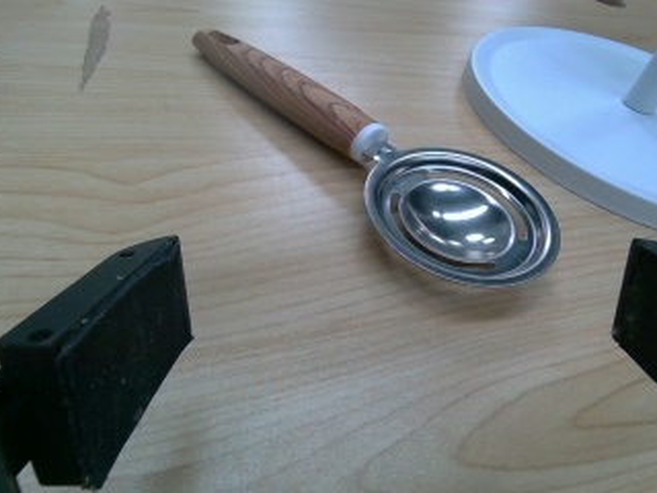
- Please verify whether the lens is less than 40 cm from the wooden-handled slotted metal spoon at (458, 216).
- Yes.
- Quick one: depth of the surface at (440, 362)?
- 13.2 cm.
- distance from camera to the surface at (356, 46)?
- 27.4 cm.
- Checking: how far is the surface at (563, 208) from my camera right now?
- 19.3 cm.
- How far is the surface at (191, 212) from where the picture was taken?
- 16.0 cm.
